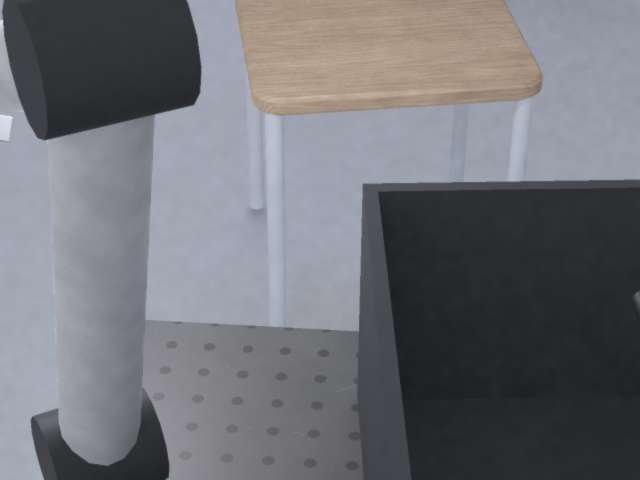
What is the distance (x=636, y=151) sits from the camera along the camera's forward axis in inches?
108.27

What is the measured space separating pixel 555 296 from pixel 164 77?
53.6 centimetres

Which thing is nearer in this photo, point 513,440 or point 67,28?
point 67,28

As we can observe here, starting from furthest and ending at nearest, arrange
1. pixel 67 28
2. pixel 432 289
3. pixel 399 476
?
pixel 432 289
pixel 399 476
pixel 67 28

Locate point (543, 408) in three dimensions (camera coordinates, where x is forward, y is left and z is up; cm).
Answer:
(117.7, -19.1, -14.4)

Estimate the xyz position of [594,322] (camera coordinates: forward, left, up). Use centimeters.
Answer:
(114.1, -22.7, -6.8)

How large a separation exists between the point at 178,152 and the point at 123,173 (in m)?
2.024

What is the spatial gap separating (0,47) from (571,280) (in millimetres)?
536

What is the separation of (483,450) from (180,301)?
128.0cm

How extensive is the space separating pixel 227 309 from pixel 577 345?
1.245 metres

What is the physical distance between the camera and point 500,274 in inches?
43.62

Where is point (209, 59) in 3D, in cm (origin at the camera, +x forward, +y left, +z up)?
(305.0, 24.4, 39.9)

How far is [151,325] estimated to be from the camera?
127.0cm

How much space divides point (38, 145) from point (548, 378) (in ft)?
5.852

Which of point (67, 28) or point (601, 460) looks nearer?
point (67, 28)

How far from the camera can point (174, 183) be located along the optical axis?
2652 millimetres

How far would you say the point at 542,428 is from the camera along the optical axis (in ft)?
3.798

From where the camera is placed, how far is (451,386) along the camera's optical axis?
3.864 feet

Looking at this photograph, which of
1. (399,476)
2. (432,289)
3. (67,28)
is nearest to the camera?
(67,28)

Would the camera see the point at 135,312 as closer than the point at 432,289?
Yes

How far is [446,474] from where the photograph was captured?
3.656 ft

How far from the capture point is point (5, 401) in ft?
7.074

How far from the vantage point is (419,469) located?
1119mm
